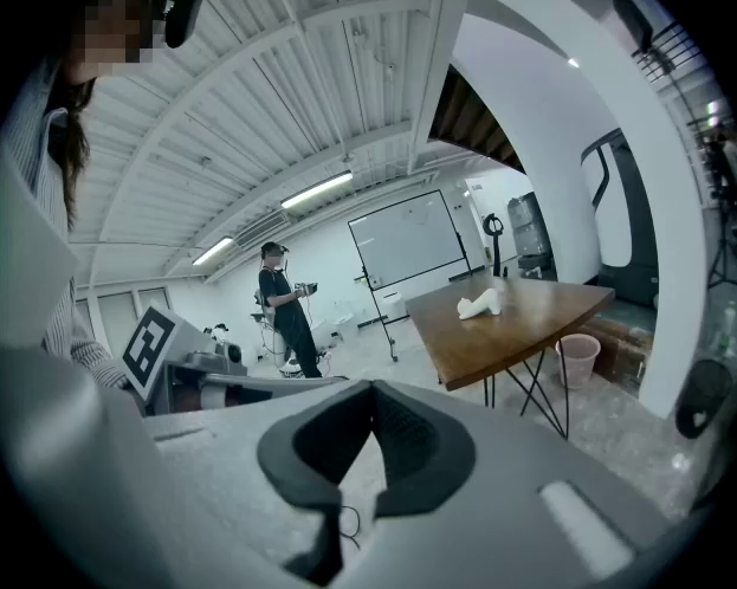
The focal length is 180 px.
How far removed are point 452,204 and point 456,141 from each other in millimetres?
1497

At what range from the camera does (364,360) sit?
2340mm

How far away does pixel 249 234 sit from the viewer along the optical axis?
10.161ft

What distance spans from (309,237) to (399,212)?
7.804 ft

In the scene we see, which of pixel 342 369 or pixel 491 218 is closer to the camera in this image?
pixel 491 218

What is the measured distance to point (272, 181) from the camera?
2.132 metres

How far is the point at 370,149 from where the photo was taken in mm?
2301

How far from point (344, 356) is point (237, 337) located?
10.884 ft

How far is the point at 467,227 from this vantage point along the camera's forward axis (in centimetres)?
343.3

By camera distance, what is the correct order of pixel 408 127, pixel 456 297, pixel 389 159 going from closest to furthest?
pixel 456 297 → pixel 408 127 → pixel 389 159

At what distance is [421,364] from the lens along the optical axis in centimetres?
171.6

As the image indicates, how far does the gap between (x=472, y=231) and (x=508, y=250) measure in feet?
3.034

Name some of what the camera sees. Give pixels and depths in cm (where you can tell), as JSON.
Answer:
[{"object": "person", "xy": [283, 305]}, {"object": "bin", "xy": [575, 356]}, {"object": "whiteboard", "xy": [413, 240], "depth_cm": 198.7}, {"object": "table", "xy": [531, 322], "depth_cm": 38.0}]

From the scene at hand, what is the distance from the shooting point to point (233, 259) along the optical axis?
3.570 meters

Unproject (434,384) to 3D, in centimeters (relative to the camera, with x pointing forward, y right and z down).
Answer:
(134.9, 54.9, 75.8)

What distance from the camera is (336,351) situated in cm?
305.1

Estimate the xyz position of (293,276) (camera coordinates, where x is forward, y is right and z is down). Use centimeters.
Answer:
(377.1, -164.4, -40.2)

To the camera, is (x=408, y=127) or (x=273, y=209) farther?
(x=273, y=209)
